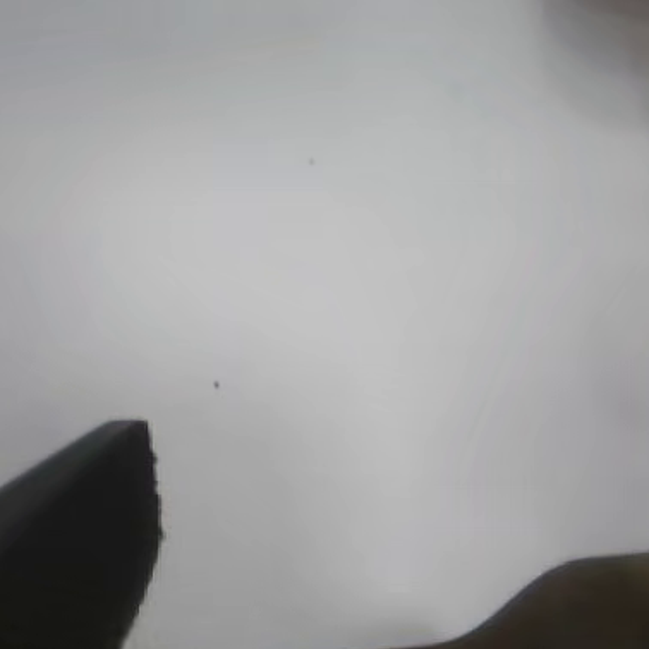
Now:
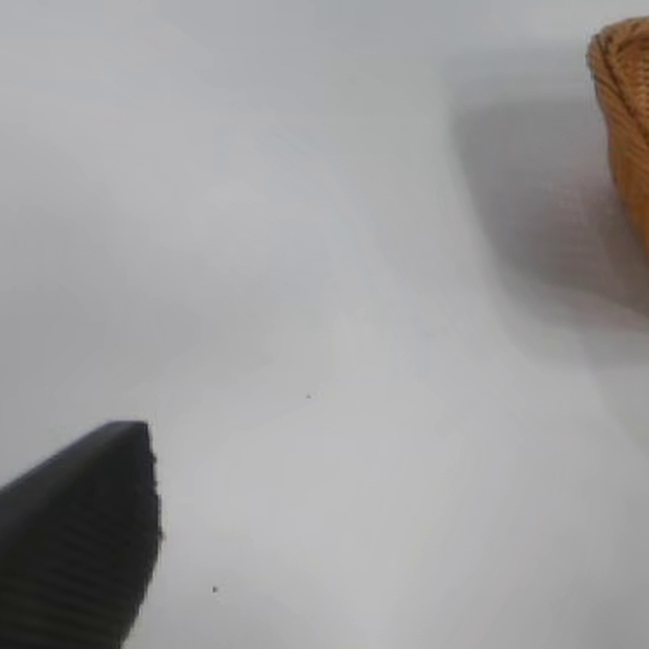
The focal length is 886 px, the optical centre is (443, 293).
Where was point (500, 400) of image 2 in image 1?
[539, 167]
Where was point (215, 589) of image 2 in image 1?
[217, 385]
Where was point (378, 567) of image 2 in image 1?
[395, 360]
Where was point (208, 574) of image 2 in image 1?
[208, 364]
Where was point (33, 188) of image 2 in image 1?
out of view
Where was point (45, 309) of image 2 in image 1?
out of view
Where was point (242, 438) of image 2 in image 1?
[239, 209]
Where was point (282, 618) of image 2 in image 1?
[290, 414]
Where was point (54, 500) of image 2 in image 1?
on the gripper
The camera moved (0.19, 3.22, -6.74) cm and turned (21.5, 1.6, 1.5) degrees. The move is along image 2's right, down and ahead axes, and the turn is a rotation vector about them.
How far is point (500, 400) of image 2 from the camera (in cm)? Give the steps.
Same point in image 1: (539, 167)
Lens distortion: small
With the camera's turn undone = (539, 167) rotated by (-21.5, -1.6, -1.5) degrees = (516, 502)
Disparity in y = 502 − 400 = 102 px
Pixels from centre = 502 − 293 = 209 px
Depth = (focal length × move down − pixels from centre × move ahead) ÷ disparity = (886 × 3.22 − 209 × (-6.74)) ÷ 102 = (2852.92 − (-1408.66)) ÷ 102 = 4261.58 ÷ 102 = 41.8 cm
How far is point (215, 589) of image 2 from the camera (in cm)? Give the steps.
Same point in image 1: (217, 385)
Lens distortion: small
With the camera's turn undone = (217, 385) rotated by (-21.5, -1.6, -1.5) degrees = (168, 763)
Disparity in y = 763 − 589 = 174 px
Pixels from centre = 763 − 293 = 470 px
Depth = (focal length × move down − pixels from centre × move ahead) ÷ disparity = (886 × 3.22 − 470 × (-6.74)) ÷ 174 = (2852.92 − (-3167.8)) ÷ 174 = 6020.72 ÷ 174 = 34.6 cm
